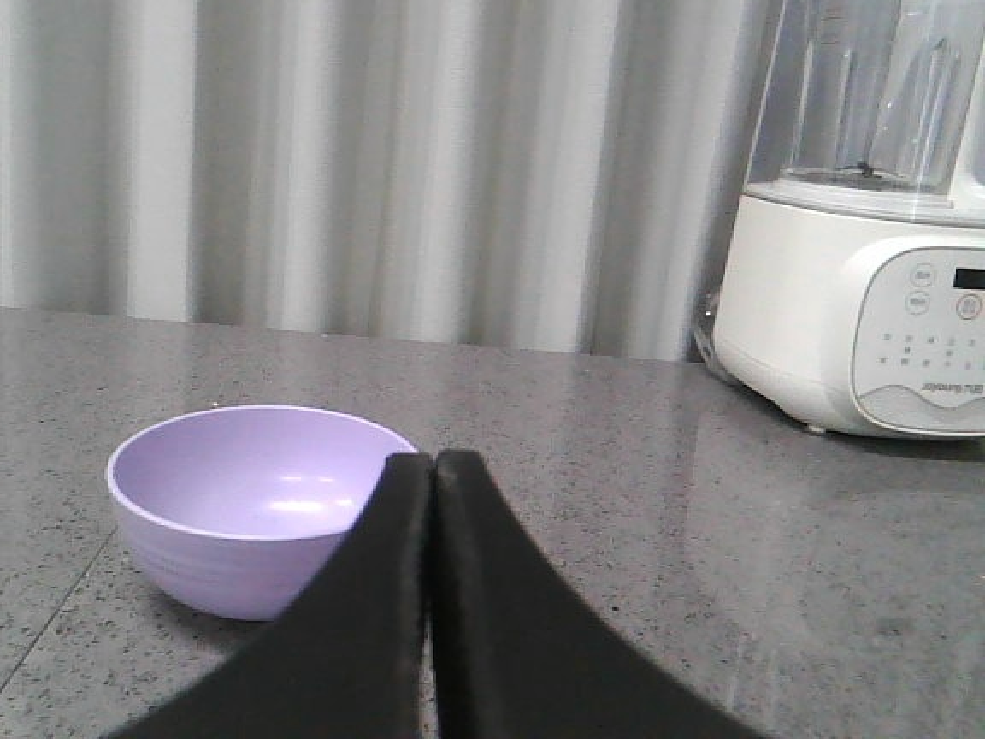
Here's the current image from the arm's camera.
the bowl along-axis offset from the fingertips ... 25.0 cm
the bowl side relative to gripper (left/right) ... Left
